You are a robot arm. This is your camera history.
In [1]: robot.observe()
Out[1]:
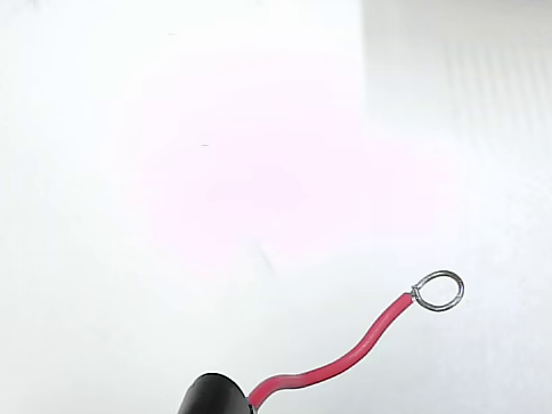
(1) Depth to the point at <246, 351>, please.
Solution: 0.240 m
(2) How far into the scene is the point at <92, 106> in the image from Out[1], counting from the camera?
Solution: 0.286 m
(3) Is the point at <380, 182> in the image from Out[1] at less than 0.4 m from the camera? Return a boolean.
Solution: true
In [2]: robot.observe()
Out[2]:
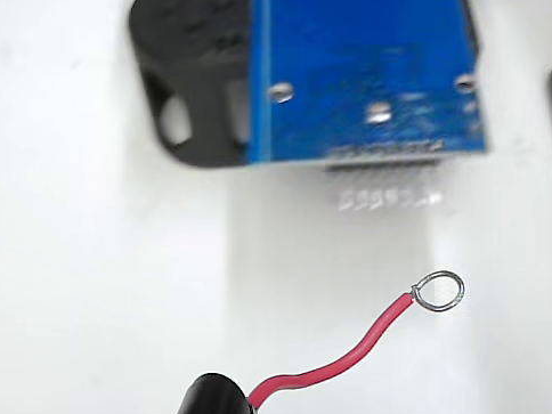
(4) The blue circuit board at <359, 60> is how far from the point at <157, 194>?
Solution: 0.120 m
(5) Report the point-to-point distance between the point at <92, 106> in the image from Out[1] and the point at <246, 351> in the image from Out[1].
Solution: 0.112 m
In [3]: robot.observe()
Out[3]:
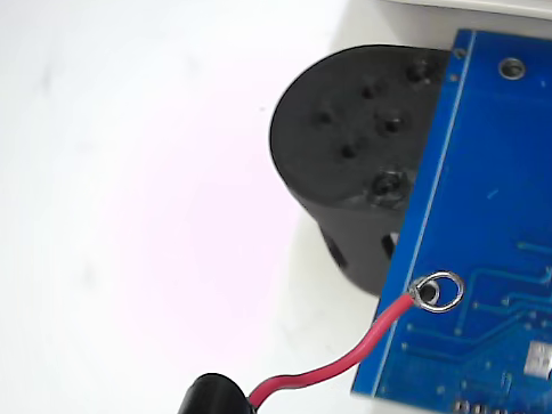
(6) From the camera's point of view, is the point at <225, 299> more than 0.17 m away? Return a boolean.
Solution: true
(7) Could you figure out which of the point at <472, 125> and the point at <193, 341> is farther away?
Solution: the point at <193, 341>
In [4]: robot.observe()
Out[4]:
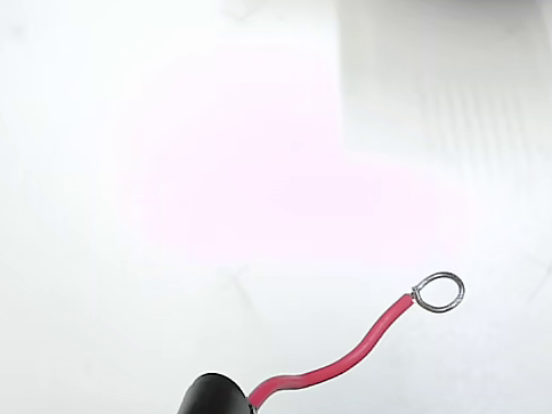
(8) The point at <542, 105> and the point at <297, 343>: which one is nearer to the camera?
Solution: the point at <297, 343>
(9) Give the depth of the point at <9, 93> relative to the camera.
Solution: 0.303 m
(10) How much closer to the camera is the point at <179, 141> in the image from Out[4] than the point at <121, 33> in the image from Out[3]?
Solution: 0.111 m
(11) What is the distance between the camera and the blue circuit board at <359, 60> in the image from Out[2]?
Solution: 0.291 m
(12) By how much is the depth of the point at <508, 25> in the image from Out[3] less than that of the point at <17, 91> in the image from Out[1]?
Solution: 0.058 m
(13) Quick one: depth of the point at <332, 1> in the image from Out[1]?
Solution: 0.302 m
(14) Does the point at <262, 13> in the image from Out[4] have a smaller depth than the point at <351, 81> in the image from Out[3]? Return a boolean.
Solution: false
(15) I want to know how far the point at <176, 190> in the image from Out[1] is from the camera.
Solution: 0.268 m
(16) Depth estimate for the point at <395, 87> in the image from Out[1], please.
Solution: 0.281 m
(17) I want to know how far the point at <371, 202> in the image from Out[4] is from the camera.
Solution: 0.275 m
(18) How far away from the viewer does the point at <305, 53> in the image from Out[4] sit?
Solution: 0.308 m
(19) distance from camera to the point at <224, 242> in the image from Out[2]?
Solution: 0.344 m
